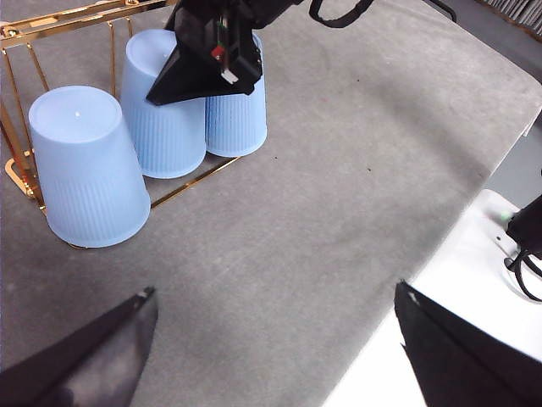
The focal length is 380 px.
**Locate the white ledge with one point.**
(474,281)

